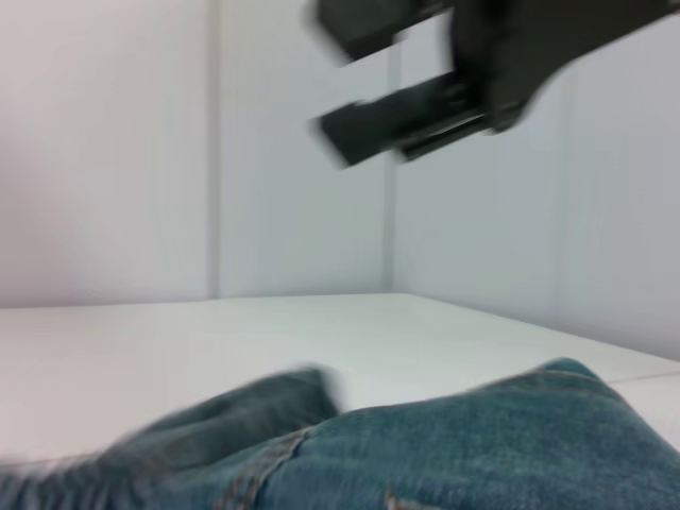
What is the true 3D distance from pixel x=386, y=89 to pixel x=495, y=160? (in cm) Looks like 27.3cm.
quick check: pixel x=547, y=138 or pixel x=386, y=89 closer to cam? The nearer one is pixel x=547, y=138.
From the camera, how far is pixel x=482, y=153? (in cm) Somewhere near 109.1cm.
